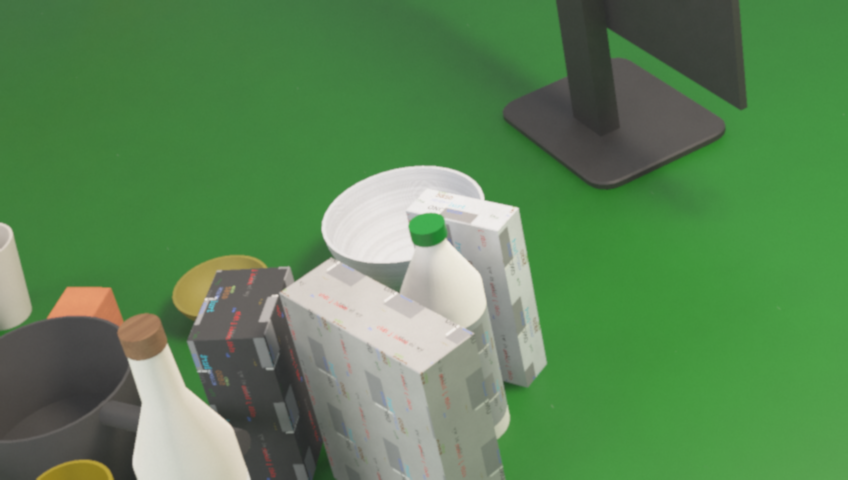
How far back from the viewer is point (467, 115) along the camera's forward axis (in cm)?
182.6

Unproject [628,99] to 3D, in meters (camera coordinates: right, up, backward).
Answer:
(0.226, 0.155, -1.771)

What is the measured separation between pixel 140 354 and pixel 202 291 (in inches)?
21.08

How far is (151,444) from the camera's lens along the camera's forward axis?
112.6 cm

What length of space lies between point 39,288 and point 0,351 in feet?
0.754

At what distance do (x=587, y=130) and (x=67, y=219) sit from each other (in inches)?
23.25

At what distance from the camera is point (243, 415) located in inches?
52.61

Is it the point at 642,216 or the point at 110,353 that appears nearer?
the point at 110,353

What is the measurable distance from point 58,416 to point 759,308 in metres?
0.661

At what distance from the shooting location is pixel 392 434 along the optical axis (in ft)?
4.073

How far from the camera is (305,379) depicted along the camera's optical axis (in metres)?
1.314

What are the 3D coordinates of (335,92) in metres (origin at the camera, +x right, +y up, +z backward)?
(-0.106, 0.177, -1.925)

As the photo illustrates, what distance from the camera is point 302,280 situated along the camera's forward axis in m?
1.270

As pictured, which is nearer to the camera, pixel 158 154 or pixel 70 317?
pixel 70 317

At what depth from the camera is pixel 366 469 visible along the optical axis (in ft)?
4.319

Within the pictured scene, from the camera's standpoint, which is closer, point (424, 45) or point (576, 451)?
point (576, 451)

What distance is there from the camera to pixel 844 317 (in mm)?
1426
